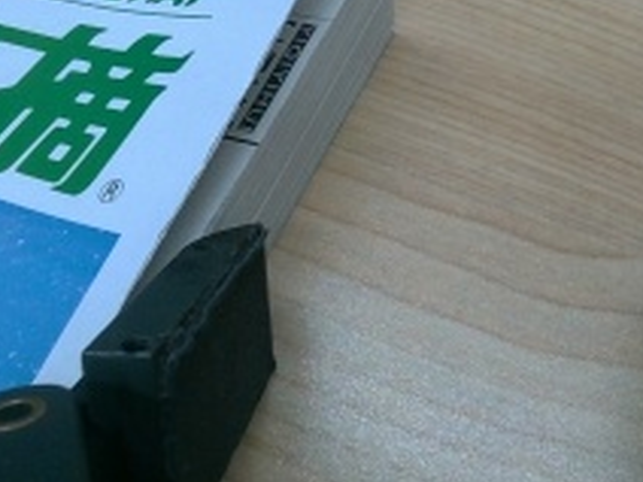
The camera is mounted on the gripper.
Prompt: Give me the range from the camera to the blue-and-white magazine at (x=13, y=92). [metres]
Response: around 0.115 metres

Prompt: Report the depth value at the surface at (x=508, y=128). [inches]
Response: around 4.9 inches

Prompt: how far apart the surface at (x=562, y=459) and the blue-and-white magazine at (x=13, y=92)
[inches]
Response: around 4.1 inches

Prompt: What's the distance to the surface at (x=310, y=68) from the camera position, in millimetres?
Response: around 111 millimetres

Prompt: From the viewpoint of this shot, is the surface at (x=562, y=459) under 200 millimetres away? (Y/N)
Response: Y

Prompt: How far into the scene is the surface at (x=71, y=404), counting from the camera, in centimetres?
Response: around 6.0 centimetres

